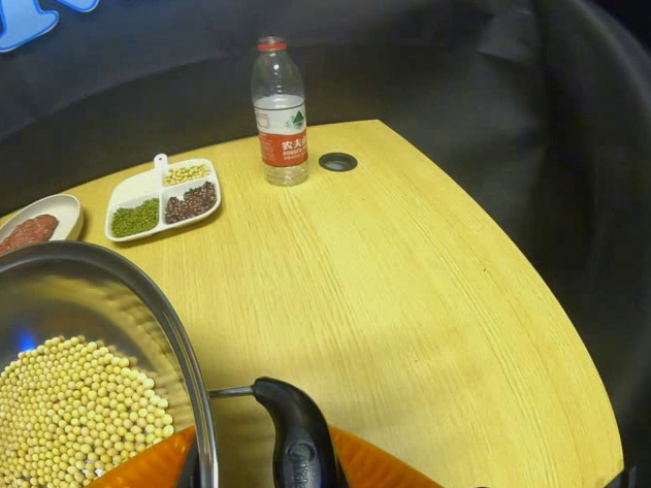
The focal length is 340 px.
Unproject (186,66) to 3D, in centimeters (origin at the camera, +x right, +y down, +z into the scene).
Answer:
(-18.5, -32.9, 43.7)

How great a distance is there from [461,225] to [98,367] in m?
0.39

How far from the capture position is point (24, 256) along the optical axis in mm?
151

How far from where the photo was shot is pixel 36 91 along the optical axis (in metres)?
0.34

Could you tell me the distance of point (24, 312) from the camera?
15.9cm

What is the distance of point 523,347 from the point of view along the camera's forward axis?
0.851ft

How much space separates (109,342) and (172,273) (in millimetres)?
161

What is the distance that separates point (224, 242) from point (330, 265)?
0.12 meters

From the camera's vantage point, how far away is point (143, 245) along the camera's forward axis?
362mm

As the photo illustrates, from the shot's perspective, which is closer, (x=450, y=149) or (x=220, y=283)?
(x=220, y=283)

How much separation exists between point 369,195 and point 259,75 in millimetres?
206

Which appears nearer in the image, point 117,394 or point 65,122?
point 117,394

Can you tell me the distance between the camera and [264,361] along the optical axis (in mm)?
248

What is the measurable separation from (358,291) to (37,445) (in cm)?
28.7

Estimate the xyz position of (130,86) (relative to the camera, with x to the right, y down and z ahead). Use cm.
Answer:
(-27.2, -30.4, 42.1)

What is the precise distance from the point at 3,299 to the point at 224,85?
0.47m

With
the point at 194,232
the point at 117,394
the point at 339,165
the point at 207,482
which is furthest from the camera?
the point at 339,165

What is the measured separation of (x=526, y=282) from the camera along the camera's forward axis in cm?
32.0

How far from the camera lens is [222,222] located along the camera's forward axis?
384 millimetres

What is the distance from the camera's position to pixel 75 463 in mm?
109

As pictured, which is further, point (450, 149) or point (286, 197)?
point (450, 149)

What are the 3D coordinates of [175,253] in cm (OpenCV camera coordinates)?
(-16.2, 0.7, 34.9)

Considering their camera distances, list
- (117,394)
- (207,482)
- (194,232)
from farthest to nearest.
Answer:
(194,232) → (117,394) → (207,482)
